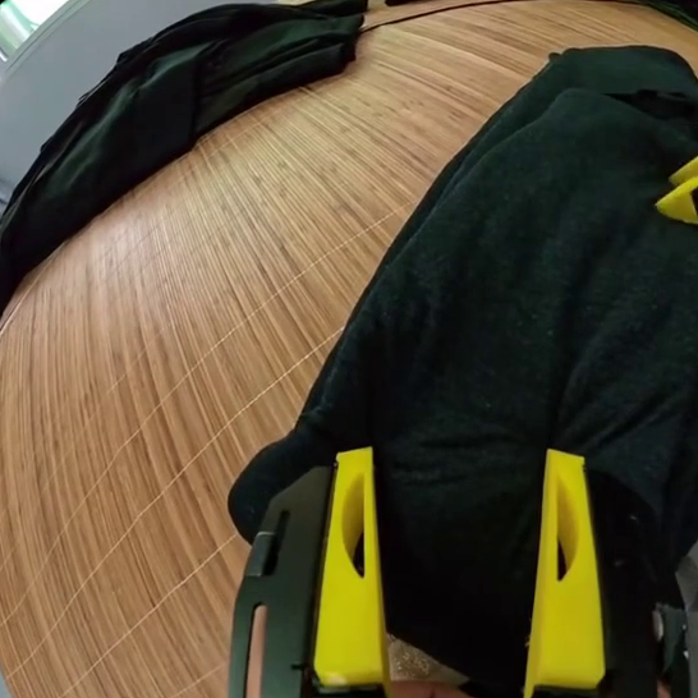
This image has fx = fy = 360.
Pixel 266,320 and pixel 146,350: which one is nearer to the camera? Pixel 266,320.
Pixel 368,248 — depth? 344 millimetres.
Depth reading at pixel 232,251? 418 millimetres.
Calculate the distance from pixel 243,451 to pixel 232,251. 233 millimetres.
Distance between pixel 200,683 and pixel 368,248 please 432 millimetres.
What is the Euclidean distance between pixel 266,320 and pixel 220,381? 70 millimetres.
Need depth of pixel 200,683 from the camera. 229 millimetres.
Camera distance of pixel 220,381? 341 millimetres.
